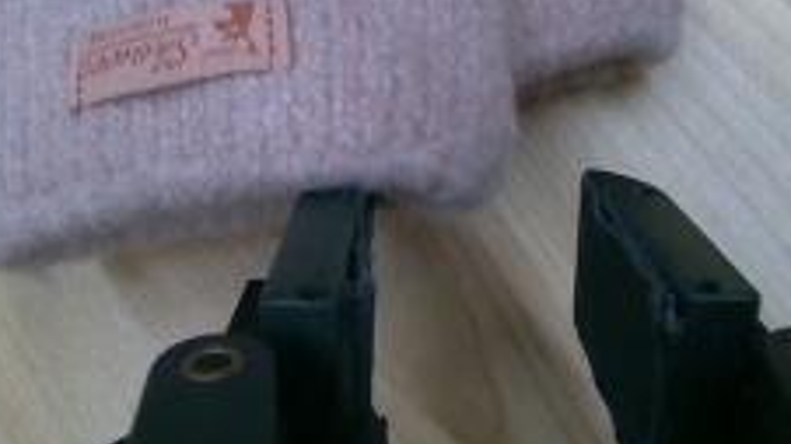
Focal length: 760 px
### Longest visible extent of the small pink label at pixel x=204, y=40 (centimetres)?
approximately 3.2 cm

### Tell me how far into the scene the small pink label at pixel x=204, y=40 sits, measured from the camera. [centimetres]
approximately 10.5 cm

